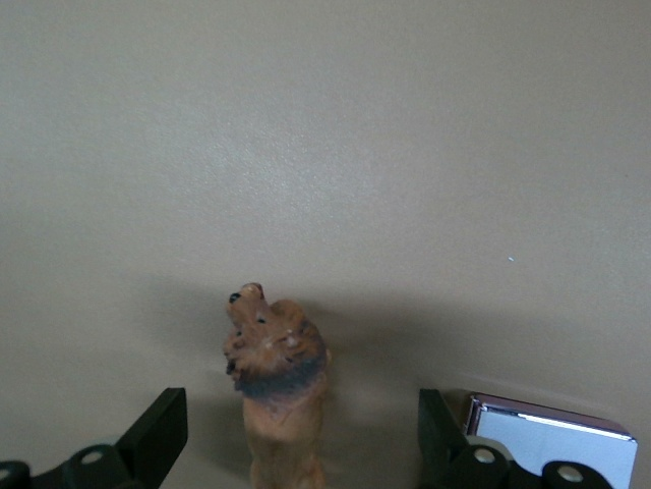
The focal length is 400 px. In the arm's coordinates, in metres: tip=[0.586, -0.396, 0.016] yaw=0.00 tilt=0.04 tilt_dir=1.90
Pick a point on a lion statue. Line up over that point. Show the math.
Lion statue: at (277, 391)
Spot straight below the gripper: (303, 398)
Error right in the image: about -0.007 m
Error up in the image: about 0.014 m
Image right, in the arm's axes = (cos(yaw), sin(yaw)) = (cos(0.00), sin(0.00)) = (1.000, 0.000)
Image up, in the arm's axes = (-sin(yaw), cos(yaw)) = (0.000, 1.000)
Move = error right * image right + error up * image up = -0.007 * (1.000, 0.000) + 0.014 * (0.000, 1.000) = (-0.007, 0.014) m
Target = tip + move = (0.586, -0.396) + (-0.007, 0.014) = (0.579, -0.382) m
Distance to move = sqrt((-0.007)^2 + 0.014^2) = 0.016 m
Lined up to begin with (within 0.02 m)? 0.016 < 0.02, so yes
